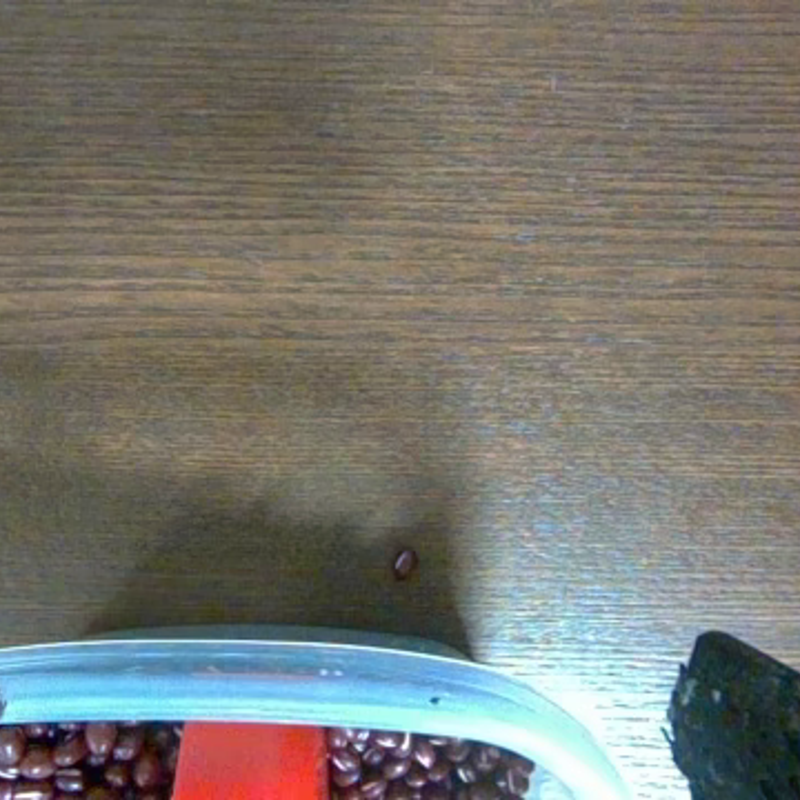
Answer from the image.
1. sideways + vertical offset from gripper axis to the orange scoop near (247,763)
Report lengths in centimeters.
left: 2 cm, down: 6 cm
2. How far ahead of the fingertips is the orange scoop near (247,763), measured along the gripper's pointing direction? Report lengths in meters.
0.03 m
